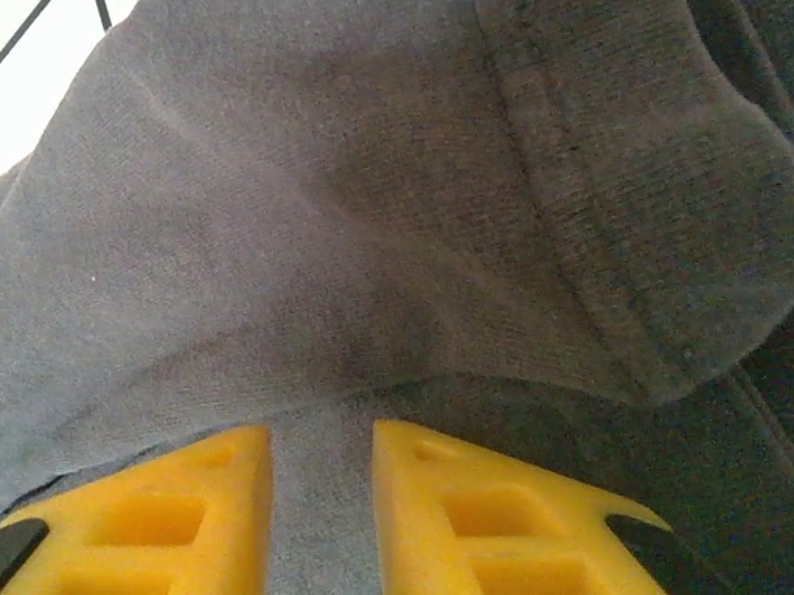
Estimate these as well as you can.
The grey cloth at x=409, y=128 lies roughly 5.1 centimetres from the fingertips.
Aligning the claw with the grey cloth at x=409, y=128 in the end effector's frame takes 1.2 centimetres to the right and 4.6 centimetres up.
